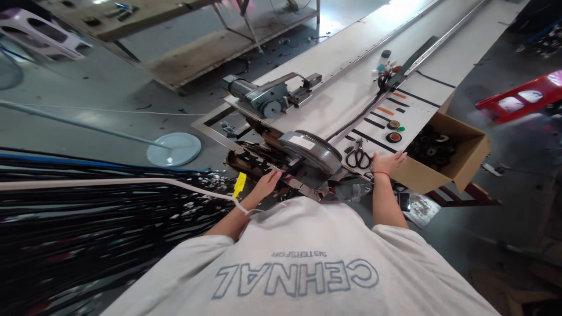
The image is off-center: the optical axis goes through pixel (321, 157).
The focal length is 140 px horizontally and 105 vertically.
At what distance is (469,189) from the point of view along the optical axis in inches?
34.23

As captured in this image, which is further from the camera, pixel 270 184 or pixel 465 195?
pixel 465 195

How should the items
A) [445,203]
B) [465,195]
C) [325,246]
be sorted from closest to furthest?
[325,246], [465,195], [445,203]

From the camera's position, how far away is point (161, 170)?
0.93 meters

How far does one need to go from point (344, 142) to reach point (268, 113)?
1.091 ft

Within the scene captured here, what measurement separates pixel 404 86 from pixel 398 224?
0.80 meters

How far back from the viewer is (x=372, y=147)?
1.885 feet

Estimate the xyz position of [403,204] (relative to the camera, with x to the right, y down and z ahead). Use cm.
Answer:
(62.0, 47.7, 105.2)

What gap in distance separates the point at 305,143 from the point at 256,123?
0.56 meters

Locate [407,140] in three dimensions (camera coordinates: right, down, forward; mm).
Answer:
(366, -91, 588)

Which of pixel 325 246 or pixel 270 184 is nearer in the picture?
pixel 325 246

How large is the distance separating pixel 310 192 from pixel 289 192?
90.6 centimetres

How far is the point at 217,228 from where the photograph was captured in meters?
0.33

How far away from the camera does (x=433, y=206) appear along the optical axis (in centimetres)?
111.5

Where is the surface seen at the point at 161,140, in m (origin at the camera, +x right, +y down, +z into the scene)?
(-1.698, -0.229, 1.476)

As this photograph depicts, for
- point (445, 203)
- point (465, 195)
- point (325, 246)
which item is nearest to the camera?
point (325, 246)

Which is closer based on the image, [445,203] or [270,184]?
[270,184]

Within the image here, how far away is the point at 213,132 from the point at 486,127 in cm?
279.5

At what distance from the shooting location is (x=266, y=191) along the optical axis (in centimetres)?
40.7

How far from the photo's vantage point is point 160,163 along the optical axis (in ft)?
4.84

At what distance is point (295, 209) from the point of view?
1.361ft

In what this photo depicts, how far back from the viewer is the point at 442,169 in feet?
2.70

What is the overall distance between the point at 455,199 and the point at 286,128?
1311 mm
